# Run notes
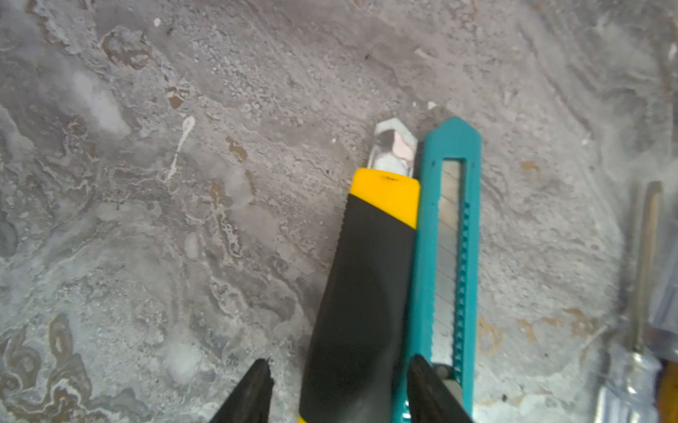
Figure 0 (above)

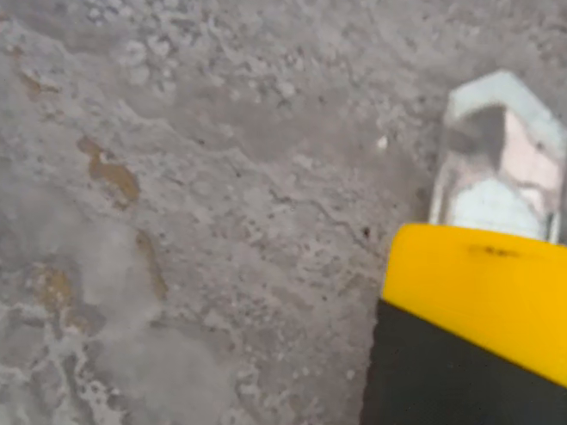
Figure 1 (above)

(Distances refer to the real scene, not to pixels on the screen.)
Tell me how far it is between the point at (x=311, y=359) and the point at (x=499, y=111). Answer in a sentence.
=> The Euclidean distance from the point at (x=311, y=359) to the point at (x=499, y=111) measures 1.9 inches.
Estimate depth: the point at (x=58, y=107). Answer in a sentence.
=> The point at (x=58, y=107) appears at a camera distance of 4.1 inches.
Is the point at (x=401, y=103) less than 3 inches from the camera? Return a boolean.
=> false
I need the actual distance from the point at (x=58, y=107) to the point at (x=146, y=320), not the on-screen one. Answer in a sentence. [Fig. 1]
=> A string stretched from the point at (x=58, y=107) to the point at (x=146, y=320) would measure 1.3 inches.
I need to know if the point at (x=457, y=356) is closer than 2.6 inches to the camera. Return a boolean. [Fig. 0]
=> false
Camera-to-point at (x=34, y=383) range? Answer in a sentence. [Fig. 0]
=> Along the camera's viewing axis, the point at (x=34, y=383) is 4.7 inches out.
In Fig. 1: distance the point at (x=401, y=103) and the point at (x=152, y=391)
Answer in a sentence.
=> Measured point to point, the point at (x=401, y=103) and the point at (x=152, y=391) are 2.3 inches apart.
